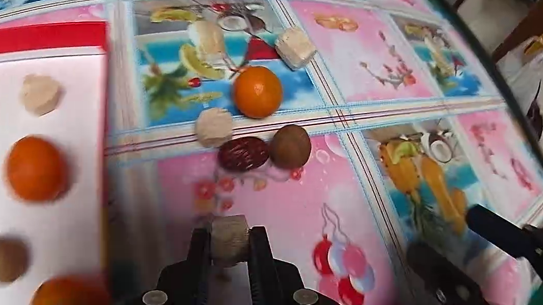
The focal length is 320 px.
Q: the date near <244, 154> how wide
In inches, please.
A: 0.7 inches
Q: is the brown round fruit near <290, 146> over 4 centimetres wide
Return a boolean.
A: false
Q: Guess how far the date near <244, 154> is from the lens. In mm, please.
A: 168 millimetres
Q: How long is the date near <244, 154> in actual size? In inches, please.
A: 1.1 inches
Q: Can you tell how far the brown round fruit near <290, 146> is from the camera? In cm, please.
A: 17.1 centimetres
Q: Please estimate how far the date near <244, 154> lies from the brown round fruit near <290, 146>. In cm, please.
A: 2.6 centimetres
